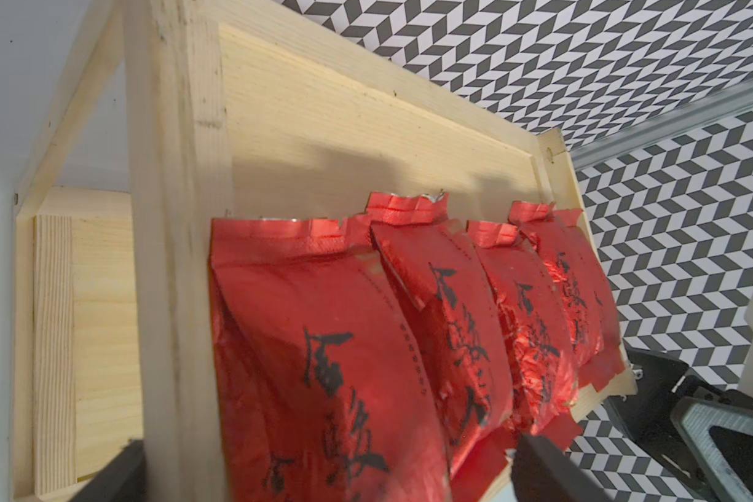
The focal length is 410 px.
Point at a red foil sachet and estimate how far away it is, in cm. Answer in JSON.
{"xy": [327, 411], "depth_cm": 8.0}
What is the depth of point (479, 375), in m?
0.12
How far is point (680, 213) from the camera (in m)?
0.69
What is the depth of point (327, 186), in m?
0.15
